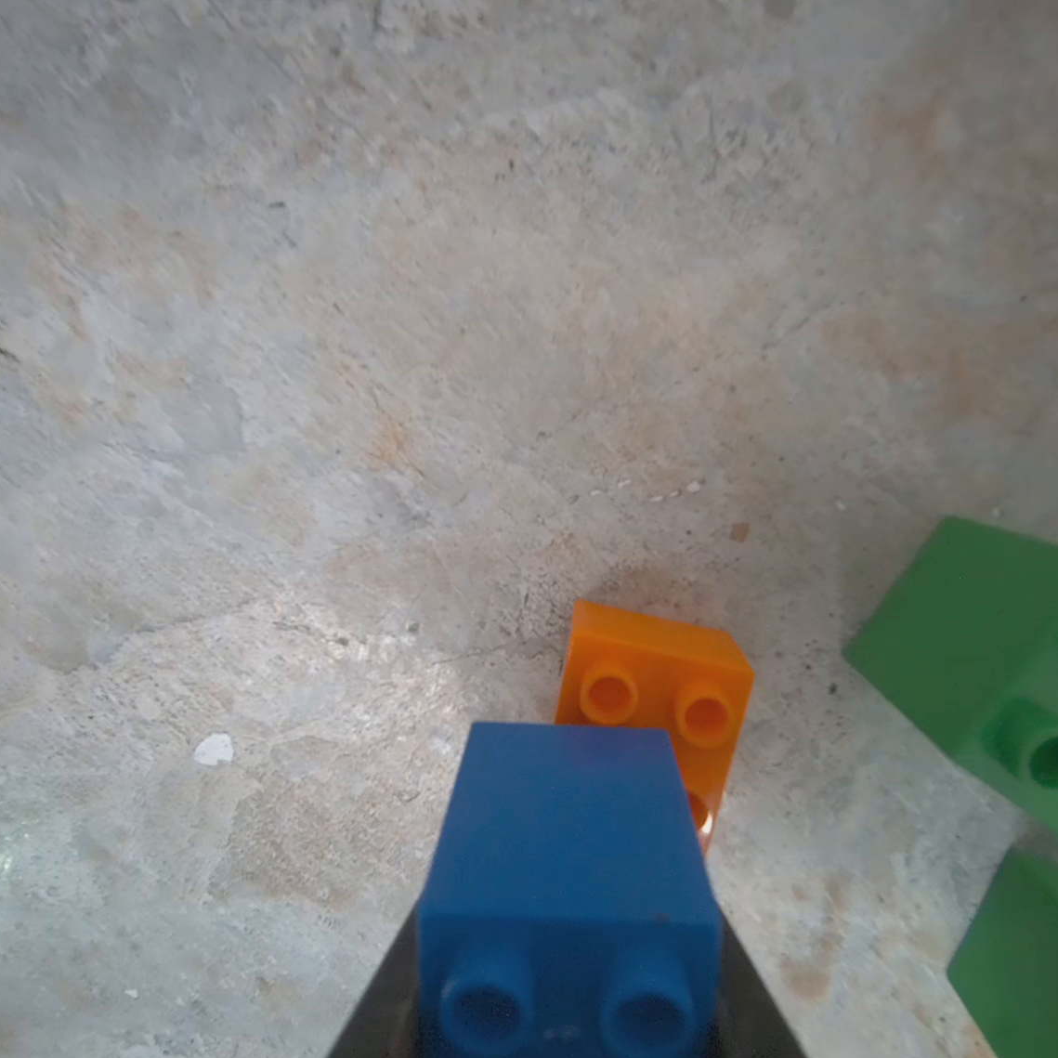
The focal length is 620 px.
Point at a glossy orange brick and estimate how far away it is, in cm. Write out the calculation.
Location: (653, 672)
Edge pixels: (558, 704), (737, 743)
Apparent size = √((737 - 558)² + (743 - 704)²) = 183 px
True size ≈ 3.1 cm
Distance = focal length × true size / apparent size = 620 × 3.1 / 183 = 10.5 cm
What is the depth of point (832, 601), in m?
0.121
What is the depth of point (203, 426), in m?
0.120
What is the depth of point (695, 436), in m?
0.116
